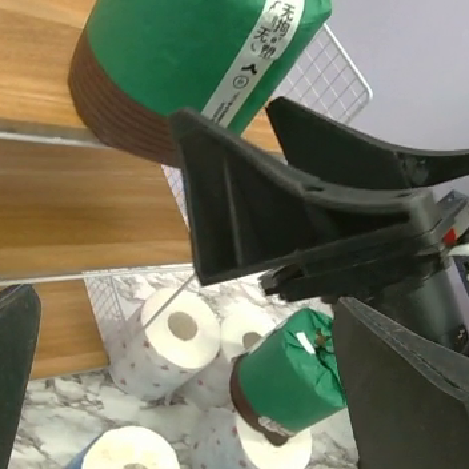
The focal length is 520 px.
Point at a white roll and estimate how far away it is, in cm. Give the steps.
Position in the image: (235, 463)
Opposite edges: (191, 454), (311, 454)
Span in pixels = 311 - 191 = 120 px
Physical span ≈ 15.1 cm
Distance = focal length × physical span / span in pixels = 520 × 15.1 / 120 = 65.4 cm
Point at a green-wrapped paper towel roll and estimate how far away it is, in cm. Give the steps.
Position in the image: (285, 385)
Opposite edges: (264, 340), (326, 416)
Span in pixels = √((326 - 264)² + (416 - 340)²) = 98 px
Physical span ≈ 10.3 cm
Distance = focal length × physical span / span in pixels = 520 × 10.3 / 98 = 54.7 cm
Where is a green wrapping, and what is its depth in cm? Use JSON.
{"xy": [179, 7], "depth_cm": 23.6}
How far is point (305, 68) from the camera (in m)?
0.411
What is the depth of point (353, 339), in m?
0.128
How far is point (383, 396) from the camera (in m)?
0.106
